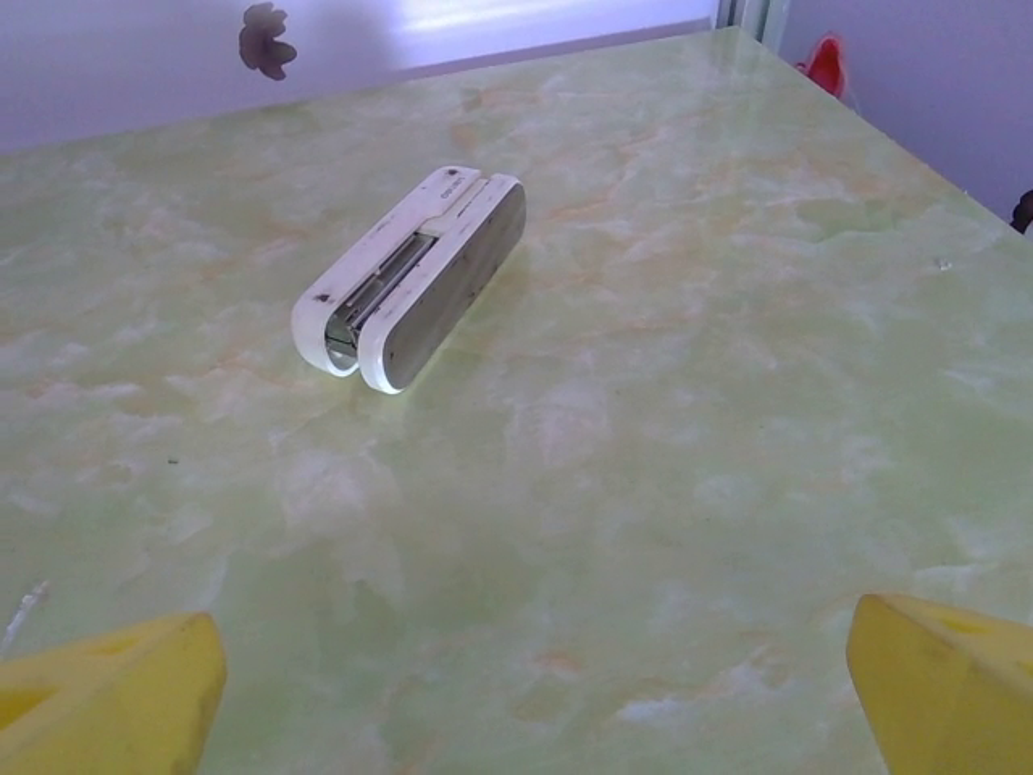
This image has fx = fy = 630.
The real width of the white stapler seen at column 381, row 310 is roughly 1.8 in.
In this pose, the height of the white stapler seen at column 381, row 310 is 1.1 in.
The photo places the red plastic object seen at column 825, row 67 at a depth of 15.3 in.
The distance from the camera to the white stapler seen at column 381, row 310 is 7.8 in.
